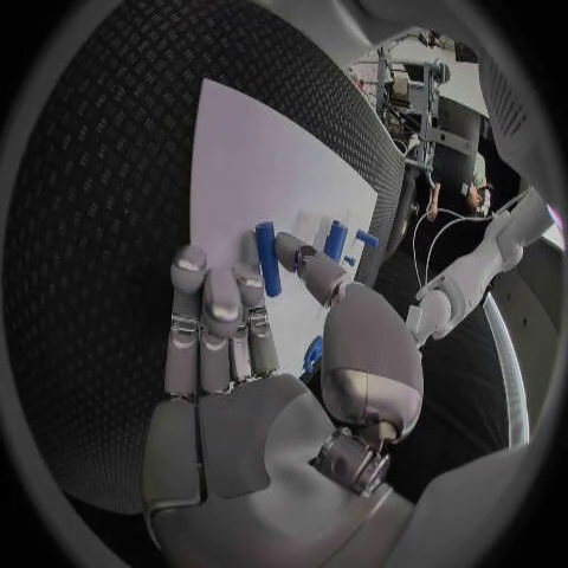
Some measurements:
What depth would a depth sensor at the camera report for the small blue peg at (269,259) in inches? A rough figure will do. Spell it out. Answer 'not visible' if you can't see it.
Six inches.
